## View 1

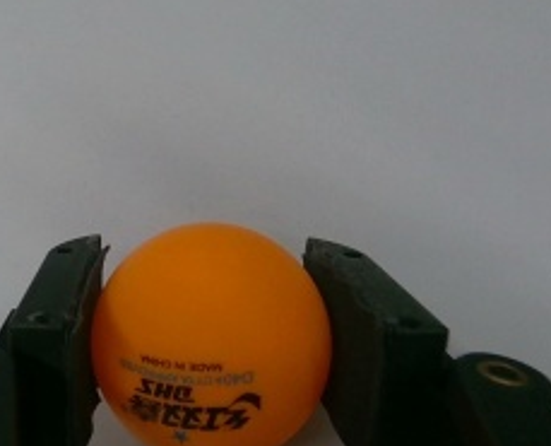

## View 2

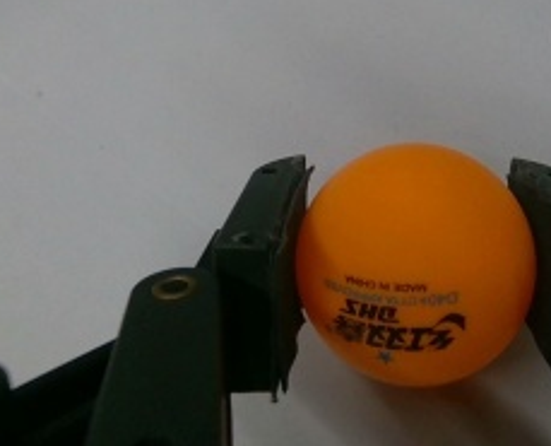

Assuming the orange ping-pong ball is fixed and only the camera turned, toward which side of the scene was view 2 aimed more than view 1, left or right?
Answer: left
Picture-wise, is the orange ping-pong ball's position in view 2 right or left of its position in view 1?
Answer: right
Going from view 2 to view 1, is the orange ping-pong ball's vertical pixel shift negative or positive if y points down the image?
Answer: positive
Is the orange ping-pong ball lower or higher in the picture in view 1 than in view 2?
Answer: lower
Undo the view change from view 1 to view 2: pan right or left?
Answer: right
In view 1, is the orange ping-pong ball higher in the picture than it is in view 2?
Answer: no
